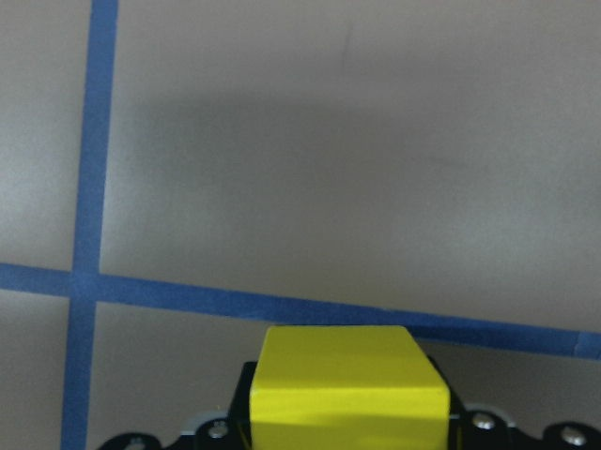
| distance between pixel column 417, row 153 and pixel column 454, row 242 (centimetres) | 3.6 |
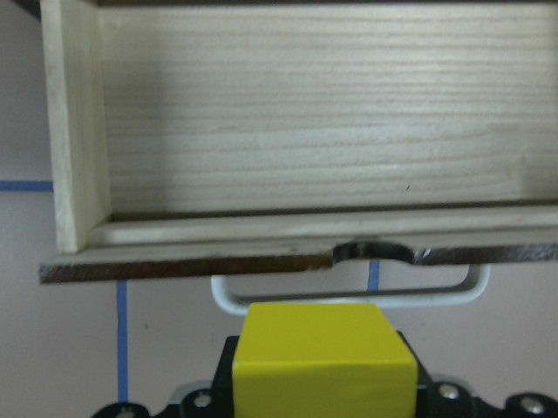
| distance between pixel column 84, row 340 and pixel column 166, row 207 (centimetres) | 21.9 |
